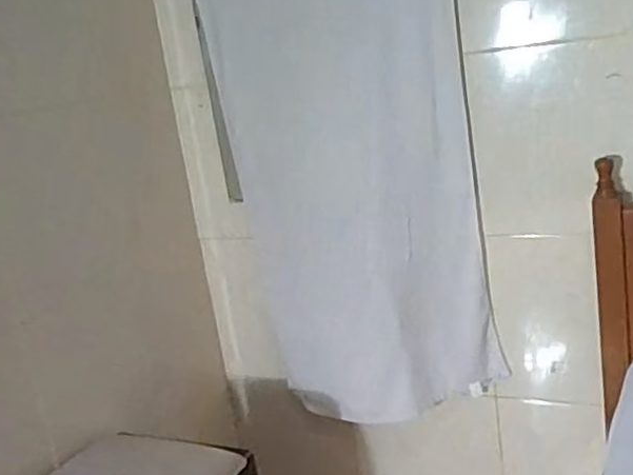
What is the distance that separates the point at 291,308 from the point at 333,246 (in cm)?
24.7

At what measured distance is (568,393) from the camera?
152.5cm

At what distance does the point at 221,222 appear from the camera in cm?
188.7

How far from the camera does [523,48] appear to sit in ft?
4.39

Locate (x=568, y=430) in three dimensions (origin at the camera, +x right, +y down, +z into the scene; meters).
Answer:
(0.602, 0.462, 1.554)

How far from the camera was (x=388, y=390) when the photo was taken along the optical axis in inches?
65.39

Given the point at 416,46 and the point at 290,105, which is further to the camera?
the point at 290,105

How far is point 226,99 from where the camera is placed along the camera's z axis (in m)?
1.72

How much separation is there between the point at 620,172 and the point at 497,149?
0.871ft

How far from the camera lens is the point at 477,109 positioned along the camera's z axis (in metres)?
1.42

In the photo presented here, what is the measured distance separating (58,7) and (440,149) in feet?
3.04

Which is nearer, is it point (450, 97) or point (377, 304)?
point (450, 97)

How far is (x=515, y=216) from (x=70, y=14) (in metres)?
1.13

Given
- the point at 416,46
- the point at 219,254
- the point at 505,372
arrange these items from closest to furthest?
the point at 416,46 < the point at 505,372 < the point at 219,254

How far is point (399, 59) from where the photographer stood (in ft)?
4.75

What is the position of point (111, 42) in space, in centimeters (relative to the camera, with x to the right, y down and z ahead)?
(-51.0, -49.2, 172.4)

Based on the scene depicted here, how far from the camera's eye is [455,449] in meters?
1.68

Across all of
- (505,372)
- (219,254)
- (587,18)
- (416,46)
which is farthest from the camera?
(219,254)

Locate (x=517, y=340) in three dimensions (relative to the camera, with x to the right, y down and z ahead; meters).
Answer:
(0.473, 0.243, 1.530)

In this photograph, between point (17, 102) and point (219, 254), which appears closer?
point (17, 102)

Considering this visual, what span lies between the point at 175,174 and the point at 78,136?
349 mm

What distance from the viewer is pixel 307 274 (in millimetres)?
1739

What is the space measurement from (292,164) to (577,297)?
2.506ft
